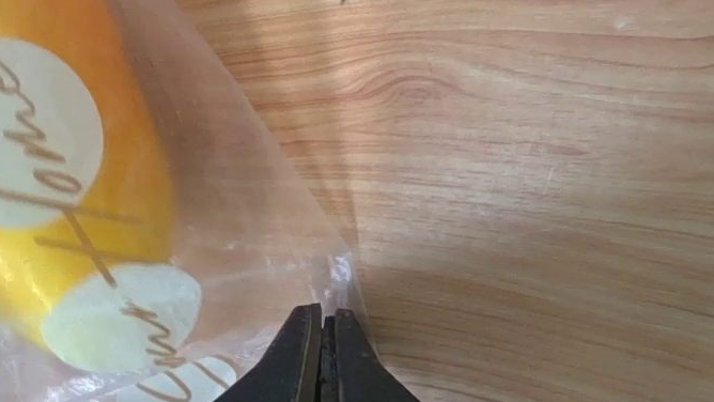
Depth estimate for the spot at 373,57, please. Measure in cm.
Depth: 13.4 centimetres.
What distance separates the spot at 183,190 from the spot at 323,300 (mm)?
That's roughly 38 millimetres.
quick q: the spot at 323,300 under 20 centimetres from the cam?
Yes
